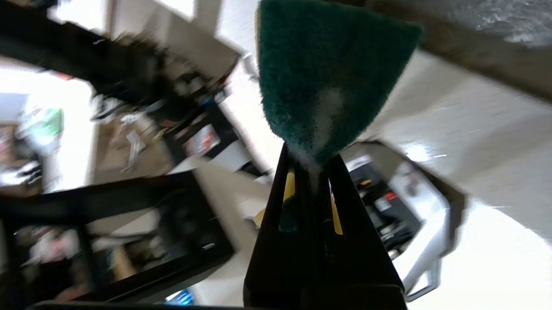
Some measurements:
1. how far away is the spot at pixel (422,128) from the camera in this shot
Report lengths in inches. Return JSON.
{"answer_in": 12.1}
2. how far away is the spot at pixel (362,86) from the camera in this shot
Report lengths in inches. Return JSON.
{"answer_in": 3.8}
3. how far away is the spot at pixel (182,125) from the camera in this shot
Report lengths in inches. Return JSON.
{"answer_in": 24.3}
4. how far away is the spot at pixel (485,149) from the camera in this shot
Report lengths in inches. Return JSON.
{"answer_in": 10.7}
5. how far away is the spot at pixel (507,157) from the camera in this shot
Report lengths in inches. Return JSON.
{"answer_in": 10.3}
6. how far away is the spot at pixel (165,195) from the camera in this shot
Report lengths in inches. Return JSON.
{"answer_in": 10.7}
